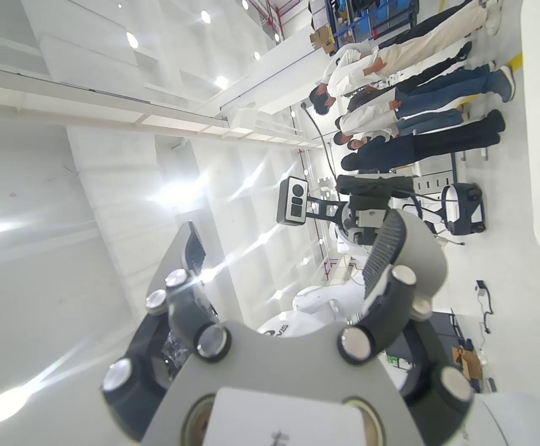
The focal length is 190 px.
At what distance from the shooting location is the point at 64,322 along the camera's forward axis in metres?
3.32

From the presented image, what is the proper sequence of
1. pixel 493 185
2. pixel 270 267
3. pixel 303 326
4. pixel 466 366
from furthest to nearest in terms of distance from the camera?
pixel 270 267, pixel 466 366, pixel 493 185, pixel 303 326

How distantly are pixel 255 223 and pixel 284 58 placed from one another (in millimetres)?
4703

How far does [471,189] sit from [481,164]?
31.8 centimetres

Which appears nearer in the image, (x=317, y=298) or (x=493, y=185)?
(x=317, y=298)

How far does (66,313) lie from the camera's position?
3359mm

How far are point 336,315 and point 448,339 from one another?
5731 mm

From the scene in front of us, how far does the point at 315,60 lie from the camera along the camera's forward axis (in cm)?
449.6

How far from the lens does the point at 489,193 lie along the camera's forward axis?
215.8cm

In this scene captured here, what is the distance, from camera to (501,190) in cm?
191.0

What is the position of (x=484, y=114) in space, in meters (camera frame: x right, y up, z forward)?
(2.080, 0.989, 1.972)

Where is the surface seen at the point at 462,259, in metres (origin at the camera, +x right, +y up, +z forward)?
(3.118, -0.901, 3.337)

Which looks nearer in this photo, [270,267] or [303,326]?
[303,326]

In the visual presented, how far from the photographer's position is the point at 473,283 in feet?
9.82

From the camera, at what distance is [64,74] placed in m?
3.08

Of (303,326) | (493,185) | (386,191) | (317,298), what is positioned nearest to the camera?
(386,191)

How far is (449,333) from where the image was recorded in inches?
170.50

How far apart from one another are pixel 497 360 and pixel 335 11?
641.6cm

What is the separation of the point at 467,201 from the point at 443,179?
87.8cm

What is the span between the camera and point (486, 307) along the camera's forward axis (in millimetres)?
2631

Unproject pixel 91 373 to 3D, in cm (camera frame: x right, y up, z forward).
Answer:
(-369.2, -311.2, 353.2)

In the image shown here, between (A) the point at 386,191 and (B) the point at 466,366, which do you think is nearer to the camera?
(A) the point at 386,191

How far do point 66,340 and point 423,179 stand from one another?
270.88 inches
